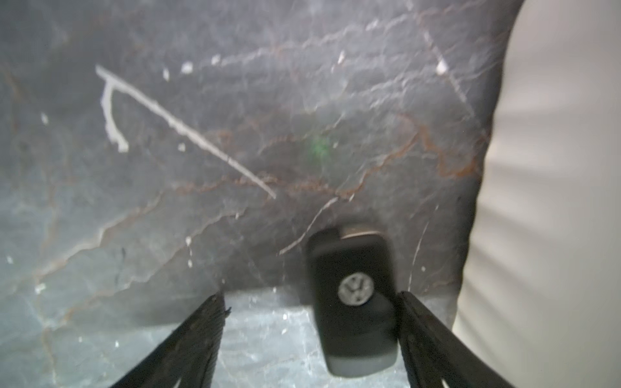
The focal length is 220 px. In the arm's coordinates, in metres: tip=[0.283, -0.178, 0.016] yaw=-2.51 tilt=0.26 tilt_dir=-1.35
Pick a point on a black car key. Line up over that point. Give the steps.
Black car key: pixel (353, 302)
Going straight down, the gripper lands at: (310, 308)
Offset right in the picture: about 0.016 m
Offset up in the picture: about 0.012 m
Picture right, in the arm's axes = (cos(yaw), sin(yaw)) = (cos(-2.51), sin(-2.51)) = (-0.807, -0.590)
Picture up, in the arm's axes = (-sin(yaw), cos(yaw)) = (0.590, -0.807)
Move = offset right * picture right + offset up * picture up = 0.016 * (-0.807, -0.590) + 0.012 * (0.590, -0.807) = (-0.006, -0.019) m
Goal = tip + move = (0.283, -0.178) + (-0.006, -0.019) = (0.277, -0.197) m
Distance to move = sqrt((-0.006)^2 + (-0.019)^2) = 0.01992 m
Lined up to begin with (within 0.02 m)? 0.01992 < 0.02, so yes
